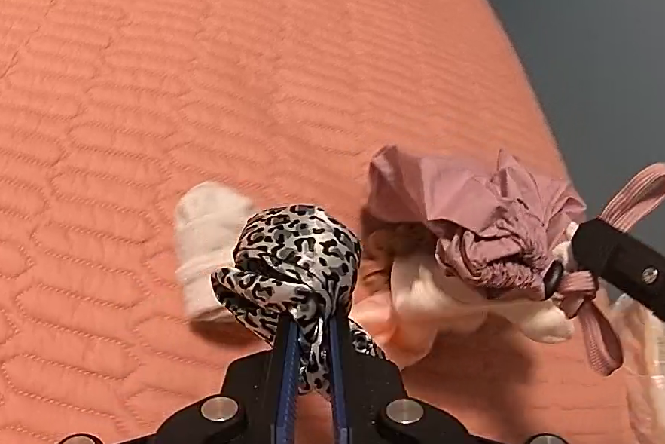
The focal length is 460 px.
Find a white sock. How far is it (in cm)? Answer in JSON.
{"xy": [205, 236], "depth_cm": 20.5}
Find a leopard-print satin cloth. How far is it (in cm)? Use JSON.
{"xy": [297, 254], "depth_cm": 12.6}
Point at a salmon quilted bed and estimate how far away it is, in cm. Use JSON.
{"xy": [5, 84], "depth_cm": 24.7}
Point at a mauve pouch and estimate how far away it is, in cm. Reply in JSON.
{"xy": [488, 222], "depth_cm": 16.4}
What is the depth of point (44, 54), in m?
0.271
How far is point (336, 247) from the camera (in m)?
0.141
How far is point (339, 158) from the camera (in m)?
0.309
